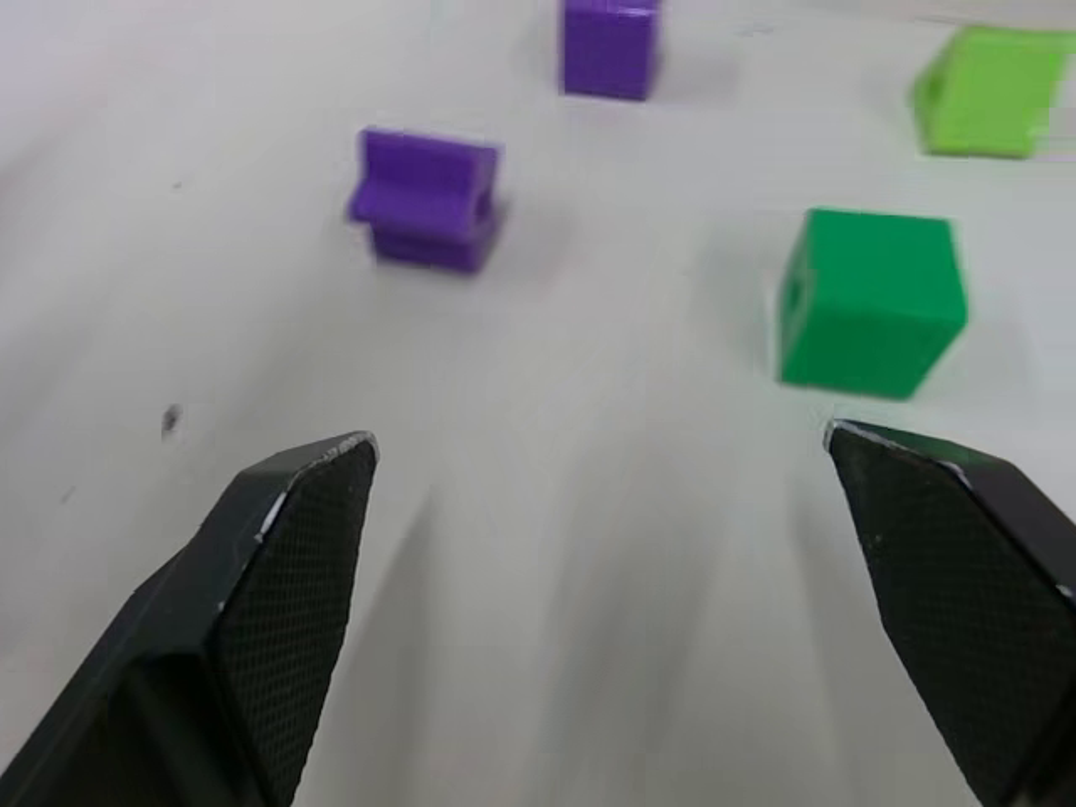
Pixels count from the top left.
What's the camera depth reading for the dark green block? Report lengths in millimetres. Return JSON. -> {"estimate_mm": 125}
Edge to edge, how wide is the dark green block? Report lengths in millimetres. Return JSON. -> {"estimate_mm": 38}
